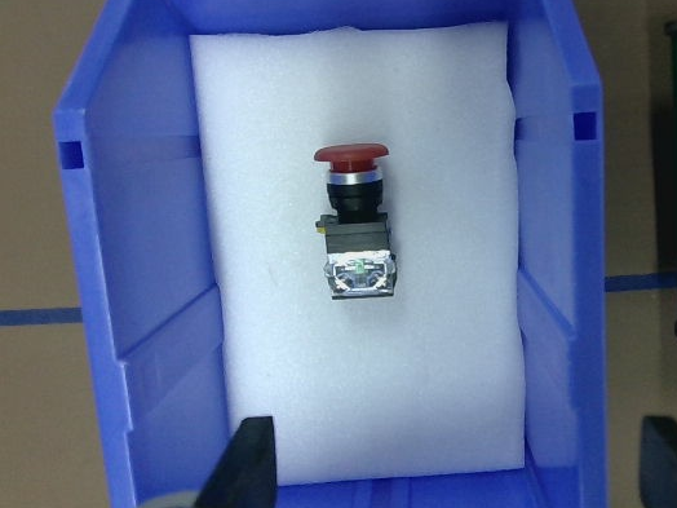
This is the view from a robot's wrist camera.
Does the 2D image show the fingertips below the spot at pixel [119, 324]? Yes.
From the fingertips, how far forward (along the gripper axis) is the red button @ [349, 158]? 0.144 m.
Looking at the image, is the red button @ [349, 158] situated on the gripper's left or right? Left.
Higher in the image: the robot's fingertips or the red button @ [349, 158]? The red button @ [349, 158].
